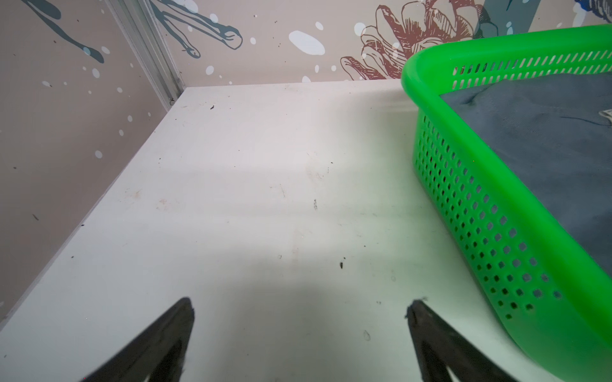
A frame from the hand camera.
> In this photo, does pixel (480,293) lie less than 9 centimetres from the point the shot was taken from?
No.
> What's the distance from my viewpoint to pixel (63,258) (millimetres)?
197 millimetres.
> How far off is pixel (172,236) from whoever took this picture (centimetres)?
20.4 centimetres.
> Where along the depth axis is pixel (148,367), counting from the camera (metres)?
0.067 metres.
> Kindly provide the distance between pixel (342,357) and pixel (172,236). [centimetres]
17.4 centimetres.
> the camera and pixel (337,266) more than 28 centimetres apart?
No.
